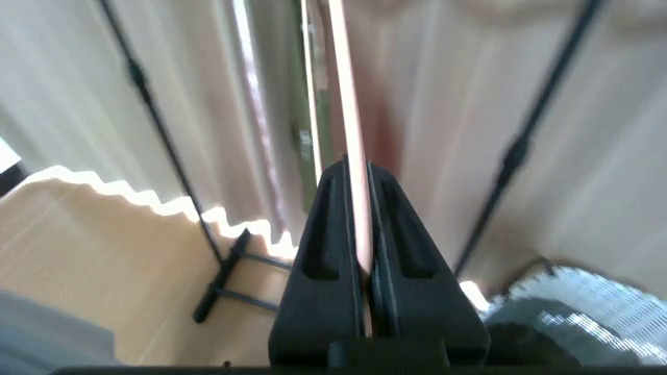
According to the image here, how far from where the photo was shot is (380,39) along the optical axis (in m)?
0.661

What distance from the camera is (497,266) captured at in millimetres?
1028

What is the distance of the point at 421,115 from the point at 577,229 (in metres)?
0.494

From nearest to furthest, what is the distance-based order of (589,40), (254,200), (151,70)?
(589,40) → (151,70) → (254,200)

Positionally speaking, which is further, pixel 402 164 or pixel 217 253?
pixel 217 253

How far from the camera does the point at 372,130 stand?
0.841 m

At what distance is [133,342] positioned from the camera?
3.599ft

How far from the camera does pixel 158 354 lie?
107.1cm

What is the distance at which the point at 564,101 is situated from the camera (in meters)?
0.664

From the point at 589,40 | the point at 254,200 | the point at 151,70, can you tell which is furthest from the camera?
the point at 254,200

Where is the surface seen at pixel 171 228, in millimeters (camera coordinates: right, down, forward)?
(-630, 166, 1346)

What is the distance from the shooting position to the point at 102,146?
115.6 centimetres

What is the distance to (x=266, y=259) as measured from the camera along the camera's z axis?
1.249m

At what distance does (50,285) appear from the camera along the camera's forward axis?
122.7 centimetres

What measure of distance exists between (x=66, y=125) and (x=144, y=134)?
27.0cm

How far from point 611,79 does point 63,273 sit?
1.713 metres

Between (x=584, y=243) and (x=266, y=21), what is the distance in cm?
92.4

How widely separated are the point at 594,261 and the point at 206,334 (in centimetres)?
115.2

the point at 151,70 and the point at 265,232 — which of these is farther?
the point at 265,232

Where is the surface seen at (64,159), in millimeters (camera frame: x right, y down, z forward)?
(-1003, -102, 1273)

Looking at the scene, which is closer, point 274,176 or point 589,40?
point 589,40

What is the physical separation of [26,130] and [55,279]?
0.542 m

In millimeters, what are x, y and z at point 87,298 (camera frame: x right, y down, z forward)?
(-860, 395, 1194)
